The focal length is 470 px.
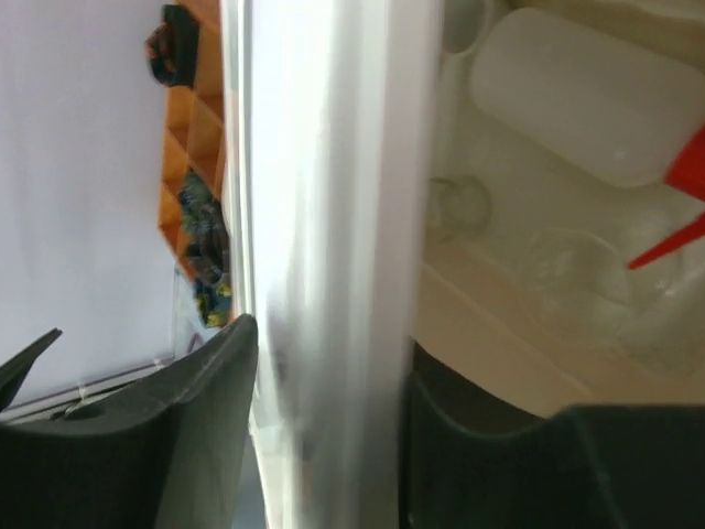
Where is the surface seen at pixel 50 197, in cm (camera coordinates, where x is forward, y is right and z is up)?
(63.8, -42.0, 9.3)

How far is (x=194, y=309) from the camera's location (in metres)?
0.802

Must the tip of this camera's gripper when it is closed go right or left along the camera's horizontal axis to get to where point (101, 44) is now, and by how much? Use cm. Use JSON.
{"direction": "left", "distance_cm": 30.2}

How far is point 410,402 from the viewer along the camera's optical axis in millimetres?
82

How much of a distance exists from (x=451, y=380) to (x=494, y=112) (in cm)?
22.8

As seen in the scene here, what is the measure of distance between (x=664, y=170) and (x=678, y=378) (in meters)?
0.123

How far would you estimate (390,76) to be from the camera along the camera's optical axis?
0.268 ft

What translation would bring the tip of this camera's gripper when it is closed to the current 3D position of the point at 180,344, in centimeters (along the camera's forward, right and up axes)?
(75.5, -32.3, -13.6)

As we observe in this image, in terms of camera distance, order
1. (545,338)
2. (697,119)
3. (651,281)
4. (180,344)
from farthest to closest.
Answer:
(180,344) > (545,338) > (651,281) > (697,119)

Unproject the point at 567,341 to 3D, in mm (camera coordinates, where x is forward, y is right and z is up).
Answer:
(311, 139, -50)

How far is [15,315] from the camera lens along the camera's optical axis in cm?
70.2

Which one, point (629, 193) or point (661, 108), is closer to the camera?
point (661, 108)

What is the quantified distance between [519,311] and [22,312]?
727mm

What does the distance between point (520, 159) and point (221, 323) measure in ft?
1.372

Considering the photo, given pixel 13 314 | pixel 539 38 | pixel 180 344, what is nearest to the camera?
pixel 539 38

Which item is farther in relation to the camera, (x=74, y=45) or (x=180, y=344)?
(x=180, y=344)

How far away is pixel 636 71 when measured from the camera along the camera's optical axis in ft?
0.703

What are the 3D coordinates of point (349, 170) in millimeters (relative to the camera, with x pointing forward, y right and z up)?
(90, -1, 18)

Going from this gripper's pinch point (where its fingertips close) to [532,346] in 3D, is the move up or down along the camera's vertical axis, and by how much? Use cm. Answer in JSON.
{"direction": "down", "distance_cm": 3.8}

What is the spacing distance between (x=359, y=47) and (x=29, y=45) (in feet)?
2.052

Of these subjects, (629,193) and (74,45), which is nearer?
(629,193)

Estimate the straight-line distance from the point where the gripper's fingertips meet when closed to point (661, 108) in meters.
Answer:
0.179

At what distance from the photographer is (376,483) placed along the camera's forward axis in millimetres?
101

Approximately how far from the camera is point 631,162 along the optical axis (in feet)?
0.733

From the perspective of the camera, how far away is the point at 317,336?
0.338 feet

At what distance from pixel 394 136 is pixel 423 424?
49 millimetres

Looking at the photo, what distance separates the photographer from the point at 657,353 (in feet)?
0.889
